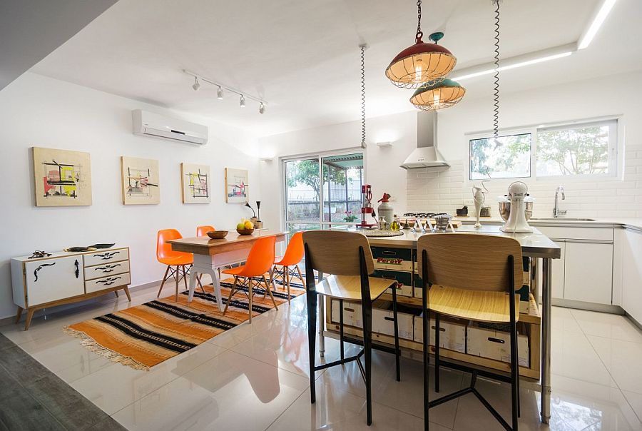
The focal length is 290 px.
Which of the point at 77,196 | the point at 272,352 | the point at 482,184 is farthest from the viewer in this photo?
the point at 482,184

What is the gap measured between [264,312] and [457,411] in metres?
2.15

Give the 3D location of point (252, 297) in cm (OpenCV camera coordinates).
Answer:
(-88, 106, 378)

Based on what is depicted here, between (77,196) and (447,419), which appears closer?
(447,419)

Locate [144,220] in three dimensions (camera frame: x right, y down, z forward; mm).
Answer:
(-2521, 76, 4176)

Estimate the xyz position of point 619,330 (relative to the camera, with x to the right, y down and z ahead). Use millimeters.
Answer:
(2693, 1039, 2639)

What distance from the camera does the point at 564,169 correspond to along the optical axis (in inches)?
148

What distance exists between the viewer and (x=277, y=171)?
602cm

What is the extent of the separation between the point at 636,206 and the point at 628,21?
81.9 inches

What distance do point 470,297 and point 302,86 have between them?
3.10m

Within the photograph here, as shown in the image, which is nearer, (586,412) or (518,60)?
(586,412)

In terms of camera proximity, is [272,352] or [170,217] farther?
[170,217]

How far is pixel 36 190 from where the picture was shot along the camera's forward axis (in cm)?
316

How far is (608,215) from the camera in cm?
347

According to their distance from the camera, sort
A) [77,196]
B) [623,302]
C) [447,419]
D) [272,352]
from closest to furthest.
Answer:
1. [447,419]
2. [272,352]
3. [623,302]
4. [77,196]

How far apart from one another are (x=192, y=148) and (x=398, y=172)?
340 centimetres

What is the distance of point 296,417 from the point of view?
1647 mm

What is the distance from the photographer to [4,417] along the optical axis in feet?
5.51

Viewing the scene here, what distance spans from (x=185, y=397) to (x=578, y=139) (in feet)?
16.3

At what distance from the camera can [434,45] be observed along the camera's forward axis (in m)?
1.74

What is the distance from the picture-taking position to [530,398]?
1.76 meters

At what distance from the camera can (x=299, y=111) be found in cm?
467

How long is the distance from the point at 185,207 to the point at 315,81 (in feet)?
9.38
